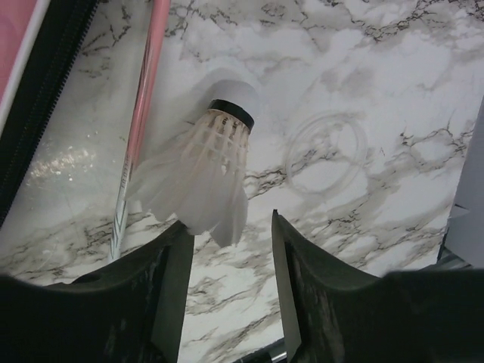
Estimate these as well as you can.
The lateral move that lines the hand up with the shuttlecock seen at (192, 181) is 0.6 inches left.
